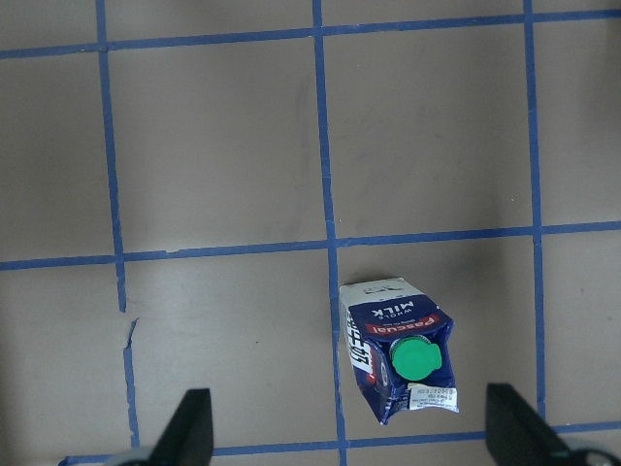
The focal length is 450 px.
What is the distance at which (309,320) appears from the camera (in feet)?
1.696

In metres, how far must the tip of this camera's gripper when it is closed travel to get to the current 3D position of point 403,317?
0.222

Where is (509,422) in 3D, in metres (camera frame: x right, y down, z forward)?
(0.056, 0.053, 0.127)

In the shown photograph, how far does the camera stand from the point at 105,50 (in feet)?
1.619

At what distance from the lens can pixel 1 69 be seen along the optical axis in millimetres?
496

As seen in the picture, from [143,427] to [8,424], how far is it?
0.159 metres

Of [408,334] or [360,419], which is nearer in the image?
[408,334]

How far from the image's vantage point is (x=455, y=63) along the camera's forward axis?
0.495m

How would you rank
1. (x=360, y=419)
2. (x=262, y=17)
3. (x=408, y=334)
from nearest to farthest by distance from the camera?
(x=408, y=334), (x=262, y=17), (x=360, y=419)

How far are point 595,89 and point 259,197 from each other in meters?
0.392

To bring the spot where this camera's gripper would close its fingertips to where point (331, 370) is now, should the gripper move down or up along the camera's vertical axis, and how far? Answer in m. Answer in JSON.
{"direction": "down", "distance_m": 0.099}

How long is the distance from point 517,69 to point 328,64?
209mm

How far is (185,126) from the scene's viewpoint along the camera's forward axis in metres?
0.501

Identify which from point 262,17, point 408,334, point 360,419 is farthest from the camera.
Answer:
point 360,419

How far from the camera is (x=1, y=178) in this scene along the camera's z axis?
50.6cm

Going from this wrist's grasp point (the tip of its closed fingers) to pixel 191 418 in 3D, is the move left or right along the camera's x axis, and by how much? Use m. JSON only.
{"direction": "left", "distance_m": 0.046}

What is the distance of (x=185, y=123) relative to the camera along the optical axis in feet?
1.641

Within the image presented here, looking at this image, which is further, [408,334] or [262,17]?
[262,17]

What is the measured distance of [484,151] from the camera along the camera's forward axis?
0.503 meters

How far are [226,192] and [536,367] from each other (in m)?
0.409

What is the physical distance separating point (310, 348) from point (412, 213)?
0.194 m

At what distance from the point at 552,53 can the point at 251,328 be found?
1.490ft

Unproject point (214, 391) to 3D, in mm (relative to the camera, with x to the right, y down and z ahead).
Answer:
(-112, 182, 523)

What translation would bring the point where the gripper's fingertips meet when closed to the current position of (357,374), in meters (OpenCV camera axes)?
(0.029, 0.067, 0.244)

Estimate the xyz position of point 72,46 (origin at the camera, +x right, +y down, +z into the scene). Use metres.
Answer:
(-0.263, -0.207, 0.493)

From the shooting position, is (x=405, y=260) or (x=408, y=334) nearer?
(x=408, y=334)

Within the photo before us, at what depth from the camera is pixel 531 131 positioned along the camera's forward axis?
0.501 m
